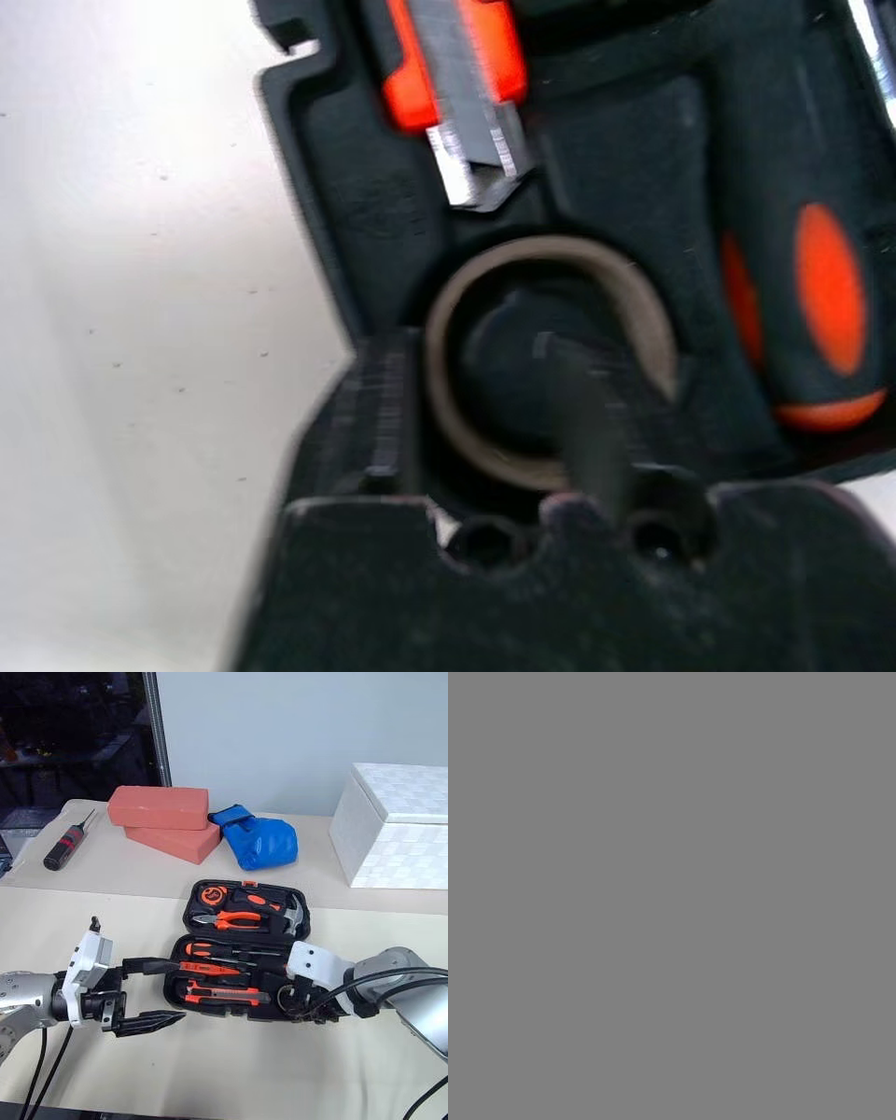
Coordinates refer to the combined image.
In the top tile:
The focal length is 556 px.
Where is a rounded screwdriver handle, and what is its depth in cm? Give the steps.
Pixel: (825, 315)
Endpoints: (741, 53), (835, 430)
Apparent span = √((835 - 741)² + (430 - 53)²) = 389 px
Physical span ≈ 7.5 cm
Depth = focal length · physical span / apparent span = 556 · 7.5 / 389 = 10.7 cm
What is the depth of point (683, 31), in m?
0.110
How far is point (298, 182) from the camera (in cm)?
10.9
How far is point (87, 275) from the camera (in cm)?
13.1
